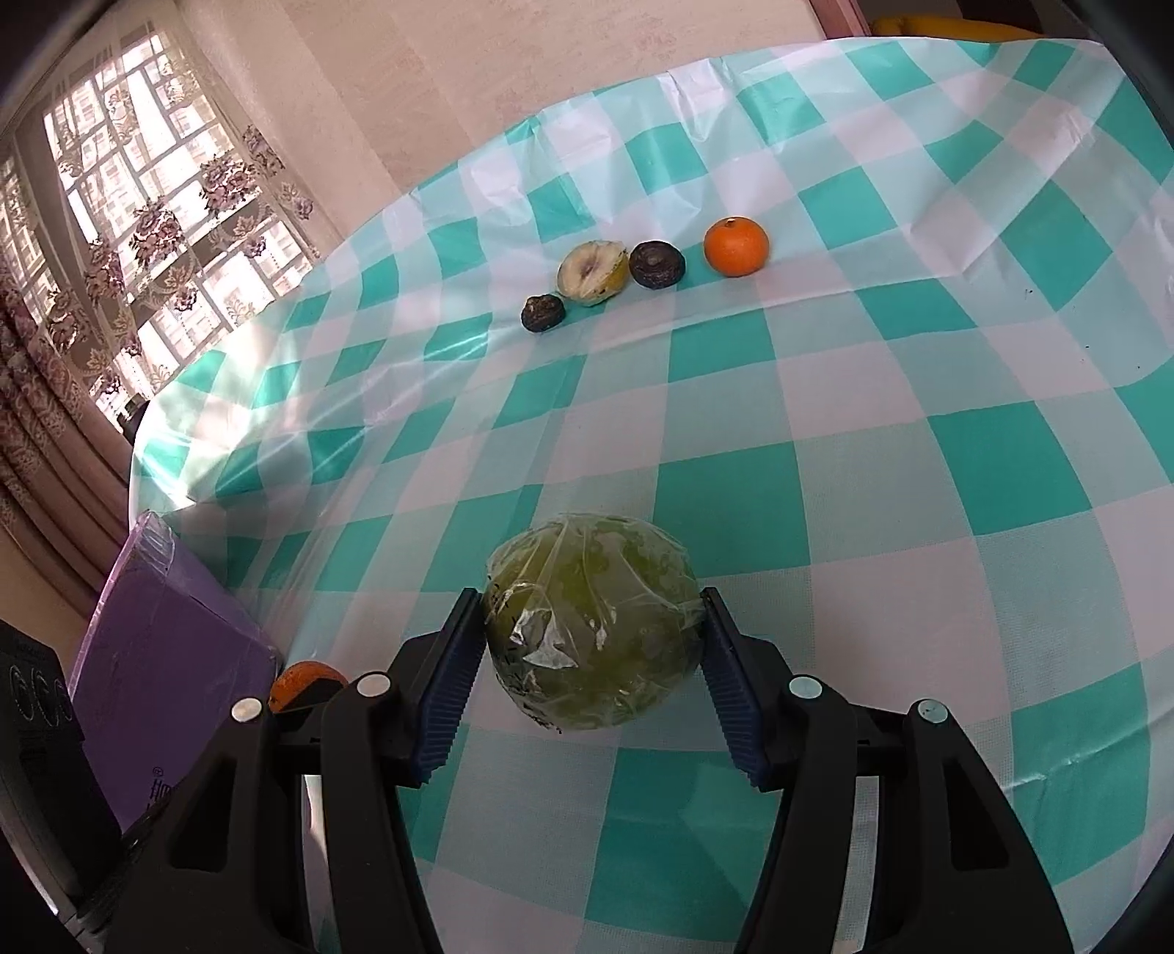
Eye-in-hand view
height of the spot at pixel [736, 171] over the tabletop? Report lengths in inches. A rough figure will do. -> Its height is 2in.
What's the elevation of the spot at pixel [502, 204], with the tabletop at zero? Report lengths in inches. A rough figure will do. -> It's 4in up.
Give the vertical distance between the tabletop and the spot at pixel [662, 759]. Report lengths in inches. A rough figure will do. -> It's 0in up.
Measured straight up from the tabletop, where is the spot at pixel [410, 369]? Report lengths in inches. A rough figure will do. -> Its height is 1in.
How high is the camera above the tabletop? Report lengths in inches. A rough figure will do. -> It's 5in up.
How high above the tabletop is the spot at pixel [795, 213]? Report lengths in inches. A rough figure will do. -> It's 1in up.
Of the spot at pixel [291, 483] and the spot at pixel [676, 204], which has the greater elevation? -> It's the spot at pixel [676, 204].
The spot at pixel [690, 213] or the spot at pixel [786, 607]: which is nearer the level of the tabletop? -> It's the spot at pixel [786, 607].
